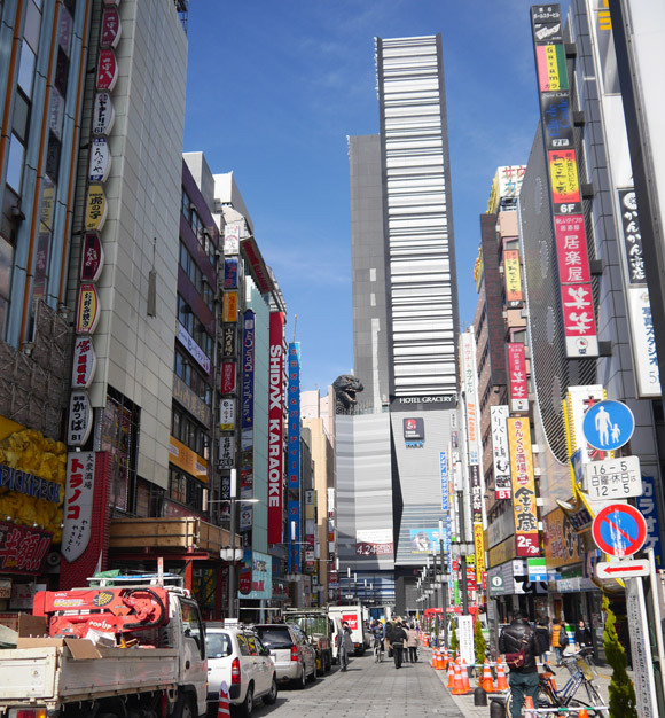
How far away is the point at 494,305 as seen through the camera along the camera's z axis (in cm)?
5803

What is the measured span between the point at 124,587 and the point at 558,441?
32.4 meters

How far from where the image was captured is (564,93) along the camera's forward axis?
30.0 metres

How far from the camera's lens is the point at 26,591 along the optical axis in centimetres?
2598

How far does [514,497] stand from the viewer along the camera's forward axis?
47531 millimetres

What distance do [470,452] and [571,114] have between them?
2013 inches

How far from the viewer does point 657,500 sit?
2544 centimetres

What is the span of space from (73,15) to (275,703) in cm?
2600

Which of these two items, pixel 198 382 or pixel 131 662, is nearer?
pixel 131 662

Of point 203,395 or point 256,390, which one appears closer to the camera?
point 203,395

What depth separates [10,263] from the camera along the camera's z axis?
24875mm

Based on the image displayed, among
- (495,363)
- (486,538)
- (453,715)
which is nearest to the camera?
(453,715)

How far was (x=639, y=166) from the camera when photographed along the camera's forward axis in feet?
38.2

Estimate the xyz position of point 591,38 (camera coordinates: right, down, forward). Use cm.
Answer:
(907, -1124, 2836)

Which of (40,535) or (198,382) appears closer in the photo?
(40,535)

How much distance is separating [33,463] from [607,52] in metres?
23.0

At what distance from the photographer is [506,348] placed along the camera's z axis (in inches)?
2067

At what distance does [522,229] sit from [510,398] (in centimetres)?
1103

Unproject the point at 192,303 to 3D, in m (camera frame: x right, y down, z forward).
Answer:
(-7.85, -3.11, 45.19)

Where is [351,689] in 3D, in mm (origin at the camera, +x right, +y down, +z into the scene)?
(549, 9596, 23453)

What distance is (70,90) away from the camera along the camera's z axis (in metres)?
30.2

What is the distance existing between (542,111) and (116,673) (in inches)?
1038

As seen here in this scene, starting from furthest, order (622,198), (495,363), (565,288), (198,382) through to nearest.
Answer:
(495,363) → (198,382) → (565,288) → (622,198)
